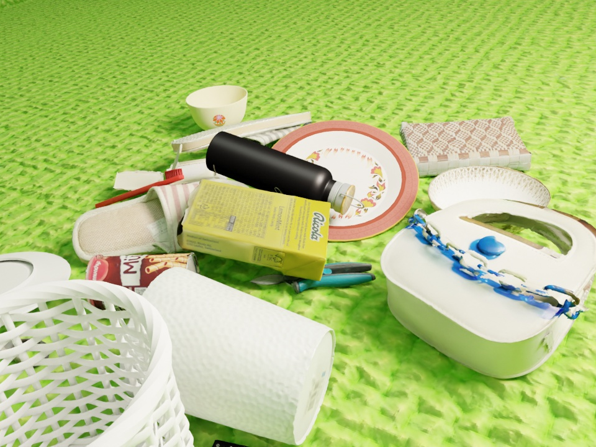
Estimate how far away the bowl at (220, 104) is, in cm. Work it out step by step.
Opposite edges: (185, 101), (247, 101)
Real span parallel to the image plane: about 11.9 cm
Apparent span = 247 - 185 = 62 px
Focal length: about 570 px
Depth = focal length * real span / apparent span = 570 * 11.9 / 62 = 109.4 cm
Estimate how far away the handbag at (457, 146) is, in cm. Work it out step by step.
Opposite edges: (407, 149), (522, 143)
Real span parallel to the image plane: about 18.6 cm
Apparent span = sqrt((522 - 407)^2 + (149 - 143)^2) = 115 px
Depth = focal length * real span / apparent span = 570 * 18.6 / 115 = 92.2 cm
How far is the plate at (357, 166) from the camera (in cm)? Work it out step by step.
Opposite edges: (315, 122), (382, 233)
Real span parallel to the image plane: about 19.0 cm
Apparent span = sqrt((382 - 315)^2 + (233 - 122)^2) = 130 px
Depth = focal length * real span / apparent span = 570 * 19.0 / 130 = 83.3 cm
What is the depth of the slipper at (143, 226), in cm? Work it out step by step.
Opposite edges: (76, 254), (198, 181)
Real span parallel to the image plane: about 19.4 cm
Apparent span = sqrt((198 - 76)^2 + (254 - 181)^2) = 142 px
Depth = focal length * real span / apparent span = 570 * 19.4 / 142 = 77.9 cm
